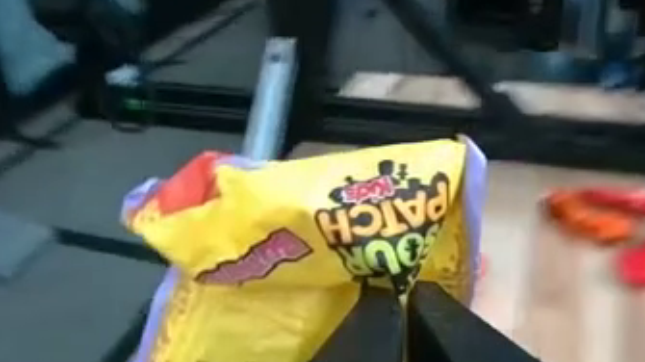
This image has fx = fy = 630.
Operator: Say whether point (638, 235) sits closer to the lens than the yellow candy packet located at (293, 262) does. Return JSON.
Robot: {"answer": false}
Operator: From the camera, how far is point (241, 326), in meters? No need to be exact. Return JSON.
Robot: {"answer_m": 0.10}
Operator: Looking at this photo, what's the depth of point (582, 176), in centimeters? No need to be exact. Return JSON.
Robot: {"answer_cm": 55}
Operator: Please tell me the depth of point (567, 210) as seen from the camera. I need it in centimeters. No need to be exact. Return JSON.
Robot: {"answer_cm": 49}
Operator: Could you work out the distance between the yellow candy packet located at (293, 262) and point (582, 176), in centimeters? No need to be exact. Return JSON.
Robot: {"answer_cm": 51}
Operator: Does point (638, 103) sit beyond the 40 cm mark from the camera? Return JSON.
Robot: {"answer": true}
